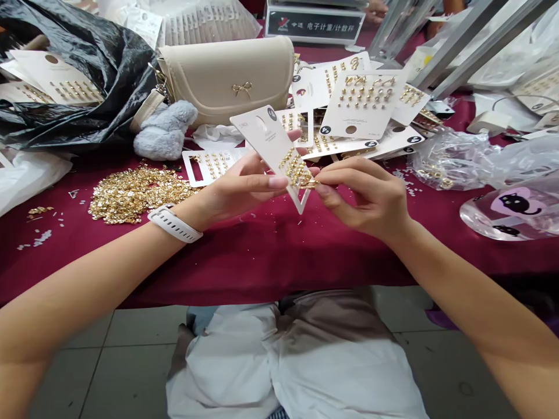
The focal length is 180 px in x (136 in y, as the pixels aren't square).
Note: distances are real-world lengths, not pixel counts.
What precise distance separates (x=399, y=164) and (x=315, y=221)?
0.214 meters

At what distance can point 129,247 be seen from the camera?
141 mm

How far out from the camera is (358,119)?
26.9 centimetres

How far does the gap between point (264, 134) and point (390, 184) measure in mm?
107

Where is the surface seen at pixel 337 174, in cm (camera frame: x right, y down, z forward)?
(4.3, -3.6, 14.8)

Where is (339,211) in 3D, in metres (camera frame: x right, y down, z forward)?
(0.048, 0.002, 0.159)

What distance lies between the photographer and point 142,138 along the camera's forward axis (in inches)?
9.02

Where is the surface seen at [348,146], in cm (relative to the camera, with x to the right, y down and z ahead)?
(9.7, -12.1, 28.0)

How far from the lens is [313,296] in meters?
0.349

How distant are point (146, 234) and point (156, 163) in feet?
0.579

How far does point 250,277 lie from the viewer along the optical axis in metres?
0.192

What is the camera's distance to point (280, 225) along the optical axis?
235 mm

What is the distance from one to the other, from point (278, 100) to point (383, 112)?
6.49 inches

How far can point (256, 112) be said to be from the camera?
0.139 m

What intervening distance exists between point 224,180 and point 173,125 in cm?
18.9

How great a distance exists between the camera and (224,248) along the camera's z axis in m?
0.203

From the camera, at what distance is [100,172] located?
22.6cm
